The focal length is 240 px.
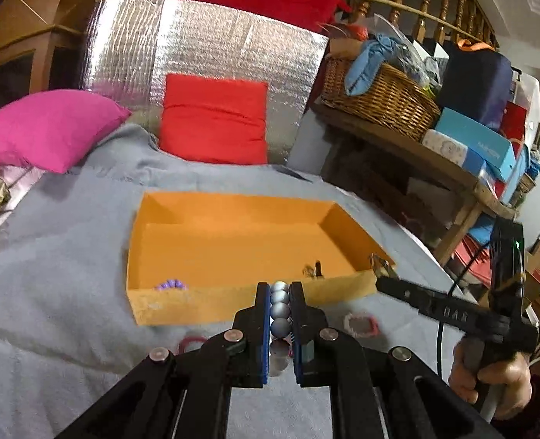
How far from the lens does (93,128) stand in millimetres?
378

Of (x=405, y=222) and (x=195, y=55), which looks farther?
(x=405, y=222)

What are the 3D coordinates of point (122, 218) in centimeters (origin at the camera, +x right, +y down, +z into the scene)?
(-25.9, -0.3, 36.0)

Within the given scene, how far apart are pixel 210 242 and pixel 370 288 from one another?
0.858ft

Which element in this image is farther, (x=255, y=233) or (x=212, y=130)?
(x=212, y=130)

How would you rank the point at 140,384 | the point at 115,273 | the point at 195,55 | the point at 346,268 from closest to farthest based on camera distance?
the point at 140,384, the point at 115,273, the point at 346,268, the point at 195,55

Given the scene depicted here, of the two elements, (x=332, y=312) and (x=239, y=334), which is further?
(x=332, y=312)

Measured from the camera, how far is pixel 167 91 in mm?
739

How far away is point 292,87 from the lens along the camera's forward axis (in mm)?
919

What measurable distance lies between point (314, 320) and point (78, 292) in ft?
0.958

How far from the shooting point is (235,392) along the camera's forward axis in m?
0.184

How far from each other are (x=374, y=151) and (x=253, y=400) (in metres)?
1.201

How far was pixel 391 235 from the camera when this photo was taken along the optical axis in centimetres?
56.4

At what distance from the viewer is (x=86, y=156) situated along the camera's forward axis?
409 mm

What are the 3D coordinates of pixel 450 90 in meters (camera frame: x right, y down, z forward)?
(0.670, -0.493, 0.601)

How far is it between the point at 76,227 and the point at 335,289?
421 mm

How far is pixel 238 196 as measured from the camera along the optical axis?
15.67 inches

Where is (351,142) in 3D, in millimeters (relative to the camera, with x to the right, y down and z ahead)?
(421, -403, 1142)

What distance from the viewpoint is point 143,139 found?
55.3cm

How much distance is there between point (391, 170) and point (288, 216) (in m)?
0.801

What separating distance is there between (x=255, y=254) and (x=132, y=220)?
0.222 m

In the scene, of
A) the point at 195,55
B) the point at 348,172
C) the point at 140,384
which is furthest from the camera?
the point at 348,172

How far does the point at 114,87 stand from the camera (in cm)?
67.5
